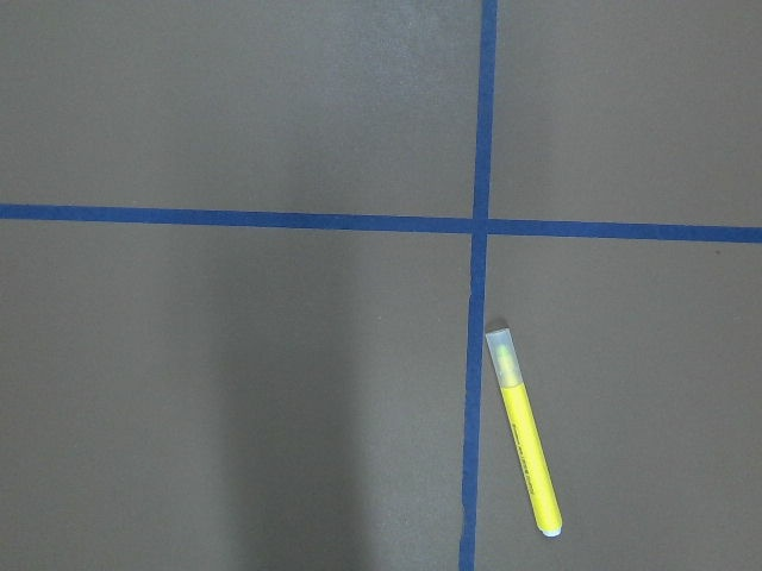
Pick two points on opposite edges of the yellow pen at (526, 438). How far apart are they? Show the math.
Physical span: about 13.7 cm
Opposite edges: (496, 329), (553, 536)
Apparent span = sqrt((553 - 496)^2 + (536 - 329)^2) = 215 px
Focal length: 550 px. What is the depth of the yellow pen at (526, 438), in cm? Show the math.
Depth = focal length * physical span / apparent span = 550 * 13.7 / 215 = 35.0 cm
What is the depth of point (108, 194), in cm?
37.1
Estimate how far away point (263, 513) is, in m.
0.37
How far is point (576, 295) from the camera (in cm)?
36.0
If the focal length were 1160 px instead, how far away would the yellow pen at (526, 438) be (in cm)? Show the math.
Depth = focal length * physical span / apparent span = 1160 * 13.7 / 215 = 73.9 cm
